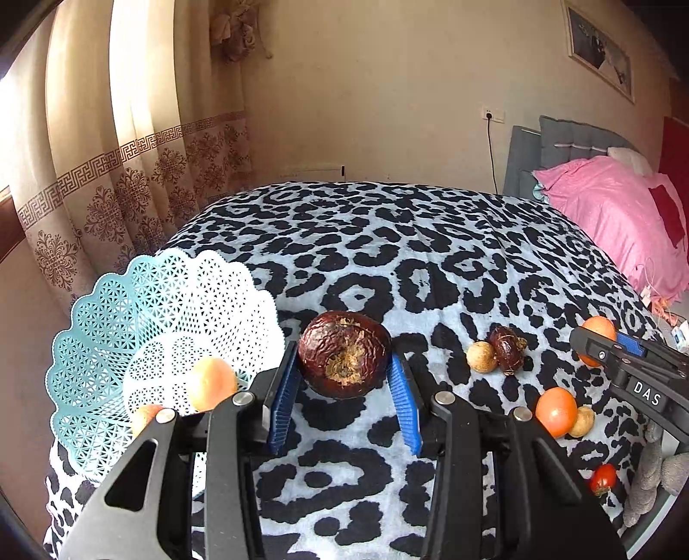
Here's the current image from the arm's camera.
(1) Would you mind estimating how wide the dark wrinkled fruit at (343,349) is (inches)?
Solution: It's about 1.5 inches across.
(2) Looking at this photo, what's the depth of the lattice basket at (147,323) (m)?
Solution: 0.203 metres or so.
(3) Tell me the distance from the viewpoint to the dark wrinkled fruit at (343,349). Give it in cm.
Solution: That's 10.3 centimetres.
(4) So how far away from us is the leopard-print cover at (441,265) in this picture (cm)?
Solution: I'd estimate 28.4 centimetres.
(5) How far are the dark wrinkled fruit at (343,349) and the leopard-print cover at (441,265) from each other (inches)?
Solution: They're about 8.6 inches apart.
